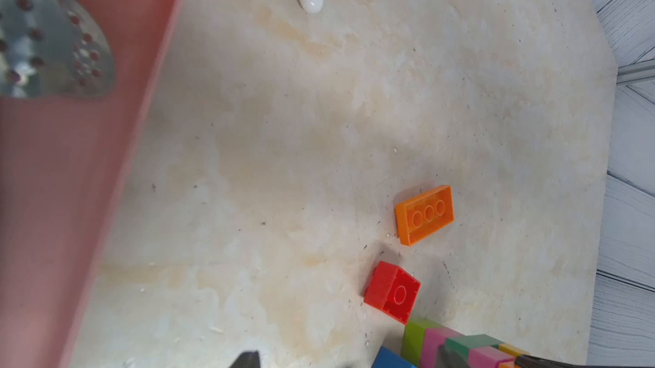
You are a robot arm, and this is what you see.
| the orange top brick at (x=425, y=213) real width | 33mm |
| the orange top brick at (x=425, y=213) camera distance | 258mm |
